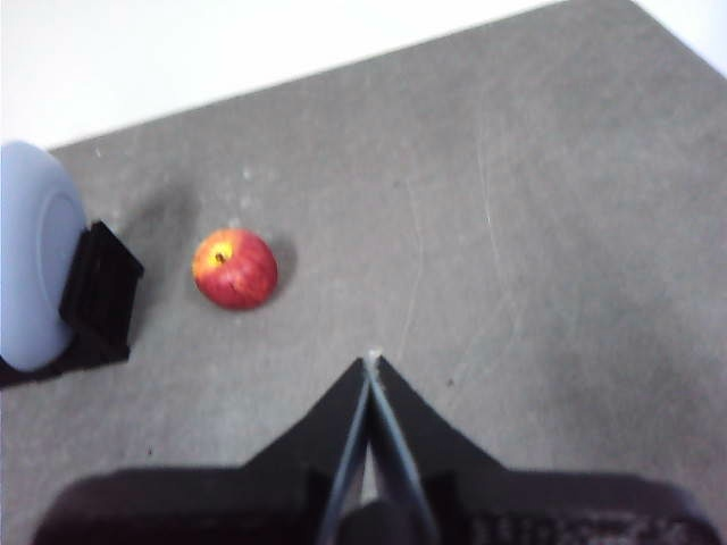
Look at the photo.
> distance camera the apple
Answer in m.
0.446 m
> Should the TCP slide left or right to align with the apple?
left
